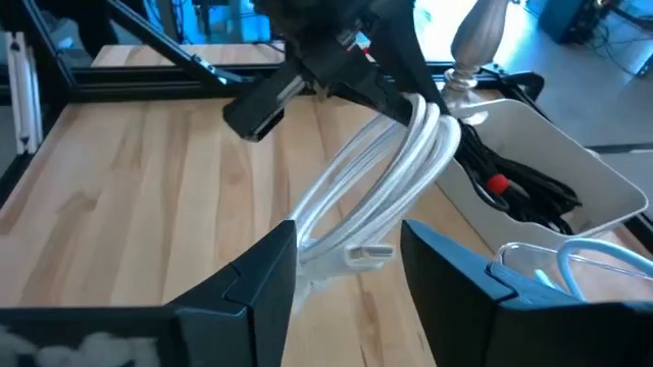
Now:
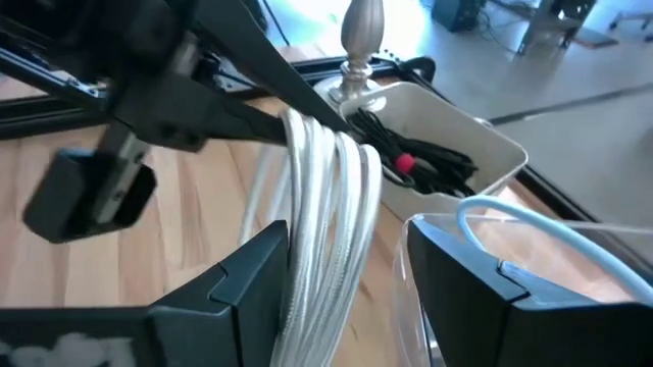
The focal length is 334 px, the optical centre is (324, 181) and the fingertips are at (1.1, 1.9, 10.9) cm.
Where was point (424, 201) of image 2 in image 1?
[519, 229]
